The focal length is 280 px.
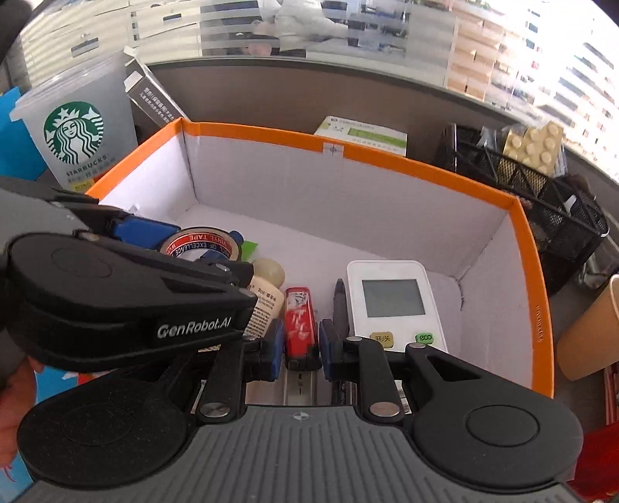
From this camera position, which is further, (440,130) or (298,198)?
(440,130)

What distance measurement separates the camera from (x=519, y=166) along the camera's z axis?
20.9 cm

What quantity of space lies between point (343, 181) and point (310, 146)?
37mm

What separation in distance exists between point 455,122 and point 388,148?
8.6 cm

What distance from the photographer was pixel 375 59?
9.87 inches

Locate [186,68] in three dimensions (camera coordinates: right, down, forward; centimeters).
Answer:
(-14.6, -24.6, 29.9)

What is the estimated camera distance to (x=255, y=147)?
21.5 cm

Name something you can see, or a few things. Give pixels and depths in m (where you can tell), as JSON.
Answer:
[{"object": "box", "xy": [426, 166], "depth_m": 0.176}, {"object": "cream tube", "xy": [267, 286], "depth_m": 0.192}, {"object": "dark pen", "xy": [341, 306]}, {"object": "tape", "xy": [199, 239], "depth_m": 0.191}, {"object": "red lighter", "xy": [299, 321], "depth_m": 0.150}, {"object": "white remote", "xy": [395, 298], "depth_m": 0.165}]

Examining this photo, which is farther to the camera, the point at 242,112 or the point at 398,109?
the point at 242,112

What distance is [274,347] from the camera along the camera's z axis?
0.102 metres

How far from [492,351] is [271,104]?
33.1 centimetres

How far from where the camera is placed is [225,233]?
189 millimetres

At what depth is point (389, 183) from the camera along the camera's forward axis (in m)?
0.196

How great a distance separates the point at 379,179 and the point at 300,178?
0.206 ft

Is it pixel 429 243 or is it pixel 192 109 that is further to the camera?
pixel 192 109

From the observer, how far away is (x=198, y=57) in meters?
0.288

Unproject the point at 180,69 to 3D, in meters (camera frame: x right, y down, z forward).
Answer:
(-0.158, -0.249, 0.302)

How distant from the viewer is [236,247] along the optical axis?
0.612 ft
